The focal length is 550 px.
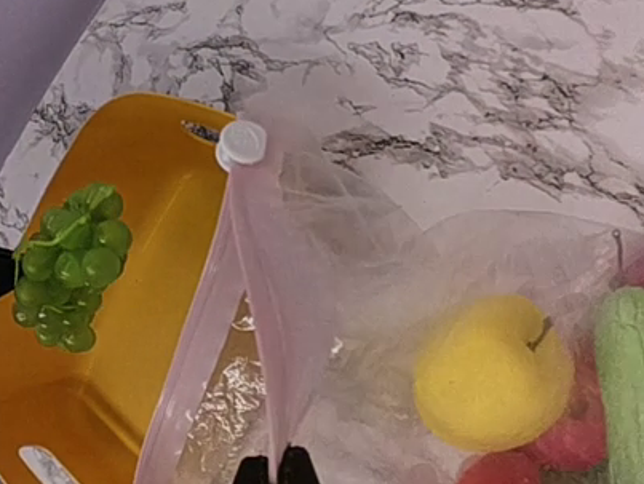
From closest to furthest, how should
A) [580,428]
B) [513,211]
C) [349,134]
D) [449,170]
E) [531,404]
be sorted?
[531,404]
[580,428]
[513,211]
[449,170]
[349,134]

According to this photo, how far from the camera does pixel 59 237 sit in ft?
0.838

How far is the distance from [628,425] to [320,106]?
1.120 ft

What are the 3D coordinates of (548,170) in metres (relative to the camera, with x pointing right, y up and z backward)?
(0.163, 0.048, -0.370)

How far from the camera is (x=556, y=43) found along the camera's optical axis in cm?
39.1

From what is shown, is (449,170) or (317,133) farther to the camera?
(317,133)

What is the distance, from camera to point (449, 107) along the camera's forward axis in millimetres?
414

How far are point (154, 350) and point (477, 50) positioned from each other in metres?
0.367

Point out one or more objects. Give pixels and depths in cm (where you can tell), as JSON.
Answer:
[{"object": "yellow fruit", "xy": [489, 374], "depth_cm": 26.4}, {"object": "zipper strip", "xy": [259, 299]}, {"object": "white slider", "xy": [240, 144]}]

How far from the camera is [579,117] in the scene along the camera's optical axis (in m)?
0.370

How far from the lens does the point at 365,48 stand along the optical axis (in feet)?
1.515

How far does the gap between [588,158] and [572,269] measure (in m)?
0.078

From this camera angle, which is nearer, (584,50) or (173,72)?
(584,50)

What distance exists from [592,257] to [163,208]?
35.9 cm

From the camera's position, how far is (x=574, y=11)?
390 millimetres

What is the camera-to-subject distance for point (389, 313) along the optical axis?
0.385 meters

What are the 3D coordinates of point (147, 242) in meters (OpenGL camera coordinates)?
(-0.158, -0.001, -0.486)

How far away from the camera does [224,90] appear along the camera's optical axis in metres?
0.512
